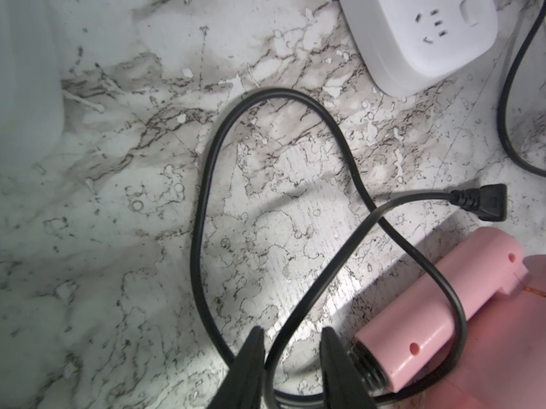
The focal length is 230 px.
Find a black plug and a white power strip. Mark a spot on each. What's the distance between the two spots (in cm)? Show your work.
Black plug: pixel (484, 200), depth ≈ 17.2 cm
White power strip: pixel (418, 39), depth ≈ 13.2 cm
Offset in the image plane ≈ 11.3 cm
Depth offset = 17.2 − 13.2 = 4.0 cm
Total distance = √(offset in the image plane² + depth offset²) = √(11.3² + 4.0²) = 12.0 cm
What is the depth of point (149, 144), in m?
0.11
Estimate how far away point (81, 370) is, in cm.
10.3
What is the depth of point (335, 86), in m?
0.15
